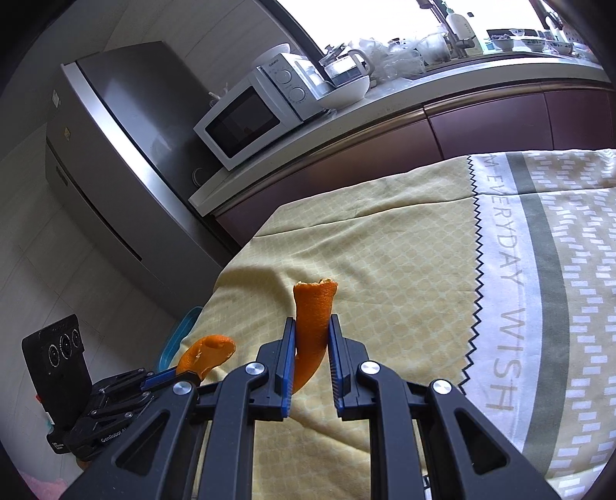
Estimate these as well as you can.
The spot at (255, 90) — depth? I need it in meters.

0.568 meters

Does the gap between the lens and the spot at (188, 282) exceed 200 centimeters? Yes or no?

no

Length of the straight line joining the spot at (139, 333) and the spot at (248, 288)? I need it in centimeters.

143.0 centimeters

